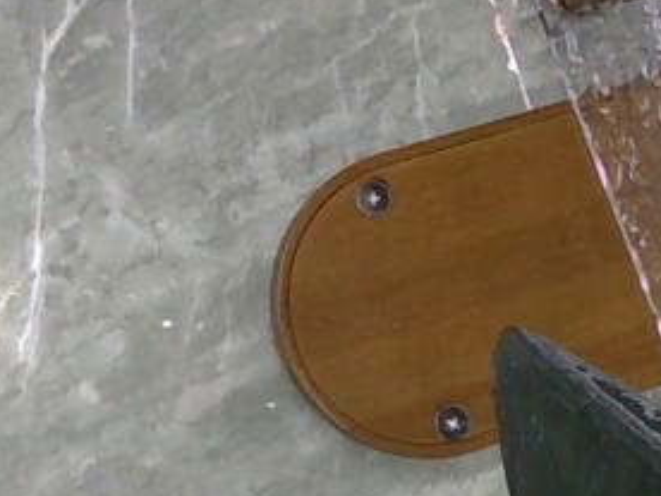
How far is the point at (293, 446) from where the picture was taken in cm?
Answer:
35.0 cm
depth check: the point at (525, 8) beyond the point at (353, 240)?
Answer:
yep
how far apart the point at (441, 264) and the point at (228, 382)
Give it in cm.
Answer:
8.1 cm
Give me the depth of the point at (614, 293). Give it in cm.
Answer:
35.6 cm
Could you work out the distance between the point at (504, 39) and the point at (525, 8) in cm?
Answer:
1.5 cm
